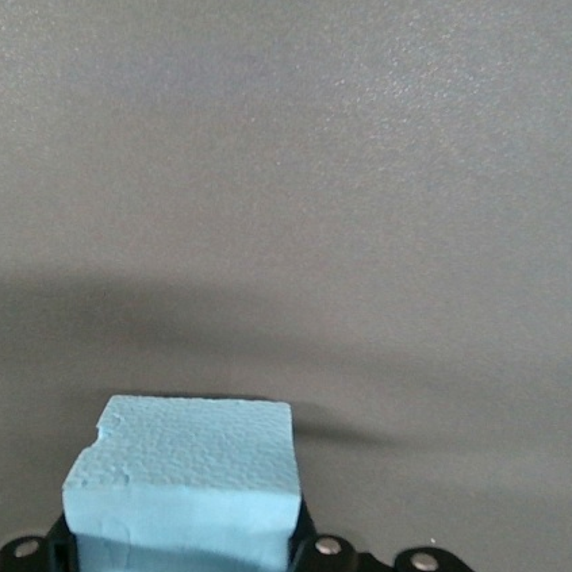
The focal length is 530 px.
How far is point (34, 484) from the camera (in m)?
0.20
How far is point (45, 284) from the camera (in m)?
0.18
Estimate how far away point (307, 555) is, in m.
0.11
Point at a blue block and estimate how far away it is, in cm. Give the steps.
Pixel: (181, 498)
Edge pixels: (68, 521), (295, 521)
Span in the image = 295 - 68 = 227 px
Physical span: about 5.2 cm
Depth = focal length * physical span / span in the image = 530 * 5.2 / 227 = 12.1 cm
